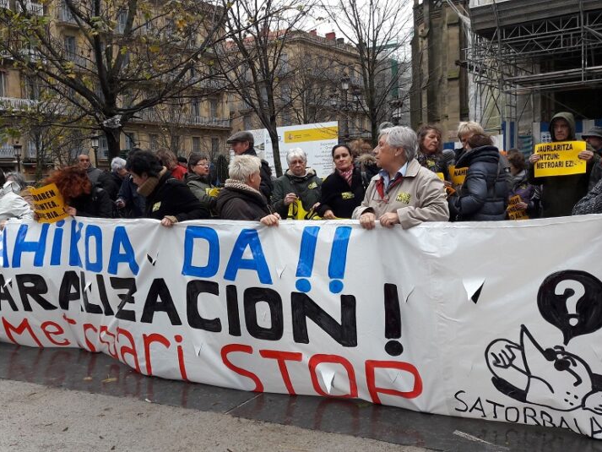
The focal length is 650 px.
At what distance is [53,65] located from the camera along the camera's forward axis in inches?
373

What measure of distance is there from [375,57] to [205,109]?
42.8 metres

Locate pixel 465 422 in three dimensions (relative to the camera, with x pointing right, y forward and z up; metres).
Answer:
(0.97, 3.92, -1.16)

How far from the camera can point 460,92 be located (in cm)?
3333

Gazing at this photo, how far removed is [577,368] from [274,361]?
191 centimetres

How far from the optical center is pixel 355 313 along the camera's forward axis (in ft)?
14.0

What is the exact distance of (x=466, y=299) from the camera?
392cm

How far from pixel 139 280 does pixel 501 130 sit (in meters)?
14.3

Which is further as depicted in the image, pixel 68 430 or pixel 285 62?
pixel 285 62

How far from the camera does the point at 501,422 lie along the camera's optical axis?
12.7ft

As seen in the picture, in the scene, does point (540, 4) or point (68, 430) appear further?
point (540, 4)

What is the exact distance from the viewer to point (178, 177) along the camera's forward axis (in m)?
8.02

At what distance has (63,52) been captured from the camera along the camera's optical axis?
33.8ft

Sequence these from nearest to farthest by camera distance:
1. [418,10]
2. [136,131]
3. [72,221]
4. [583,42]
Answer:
[72,221] → [583,42] → [418,10] → [136,131]

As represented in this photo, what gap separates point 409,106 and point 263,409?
30.2 m

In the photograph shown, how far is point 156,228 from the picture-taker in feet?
16.8

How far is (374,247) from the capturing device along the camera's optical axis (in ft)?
13.9

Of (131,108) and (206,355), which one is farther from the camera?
(131,108)

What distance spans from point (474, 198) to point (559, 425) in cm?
198

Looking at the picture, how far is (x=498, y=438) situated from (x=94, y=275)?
3.45 metres

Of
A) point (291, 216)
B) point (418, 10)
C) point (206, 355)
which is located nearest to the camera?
point (206, 355)

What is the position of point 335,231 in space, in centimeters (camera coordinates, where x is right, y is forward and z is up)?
(23, 436, -3)

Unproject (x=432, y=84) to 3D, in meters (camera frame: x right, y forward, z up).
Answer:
(6.90, 34.80, 7.41)
